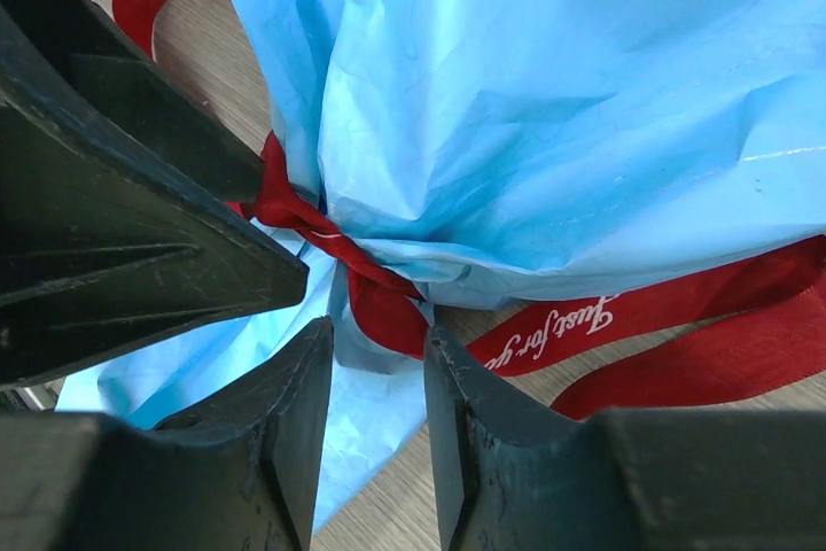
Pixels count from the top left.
the blue paper at <553, 148> or the red ribbon at <786, 297> closer to fingers Answer: The blue paper.
